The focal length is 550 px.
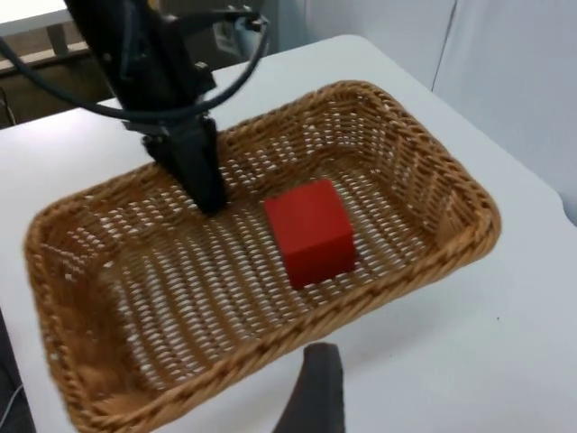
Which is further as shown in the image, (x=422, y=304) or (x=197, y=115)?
(x=422, y=304)

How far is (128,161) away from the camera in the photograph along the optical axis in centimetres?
76.0

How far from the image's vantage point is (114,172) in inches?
29.27

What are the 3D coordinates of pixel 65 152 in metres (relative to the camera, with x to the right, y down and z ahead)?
(-0.306, -0.109, 0.764)

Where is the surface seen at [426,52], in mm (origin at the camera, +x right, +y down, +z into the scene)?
(225, -288, 891)

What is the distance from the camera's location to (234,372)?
35.1 cm

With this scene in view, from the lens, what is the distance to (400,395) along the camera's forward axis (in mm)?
556

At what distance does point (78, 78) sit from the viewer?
2164 millimetres

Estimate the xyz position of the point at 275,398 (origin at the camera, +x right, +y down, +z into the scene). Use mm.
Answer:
(-12, 165, 546)

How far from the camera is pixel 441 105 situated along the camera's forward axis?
88.8cm

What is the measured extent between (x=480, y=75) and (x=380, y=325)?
0.43 m

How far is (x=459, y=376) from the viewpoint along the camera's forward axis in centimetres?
57.4

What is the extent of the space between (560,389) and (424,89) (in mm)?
530

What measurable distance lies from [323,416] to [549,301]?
638 millimetres

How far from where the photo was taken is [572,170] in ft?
2.41

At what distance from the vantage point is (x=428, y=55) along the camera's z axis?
2.917 ft

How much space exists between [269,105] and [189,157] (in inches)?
19.06

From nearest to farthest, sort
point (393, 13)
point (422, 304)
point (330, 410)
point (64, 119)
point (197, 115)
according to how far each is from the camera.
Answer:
1. point (330, 410)
2. point (197, 115)
3. point (422, 304)
4. point (64, 119)
5. point (393, 13)

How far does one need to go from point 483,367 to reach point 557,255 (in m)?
0.20

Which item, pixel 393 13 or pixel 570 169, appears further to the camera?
pixel 393 13

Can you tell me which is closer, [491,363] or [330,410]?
[330,410]

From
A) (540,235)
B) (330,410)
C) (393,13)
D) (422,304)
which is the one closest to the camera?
(330,410)

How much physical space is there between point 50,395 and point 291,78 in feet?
2.00
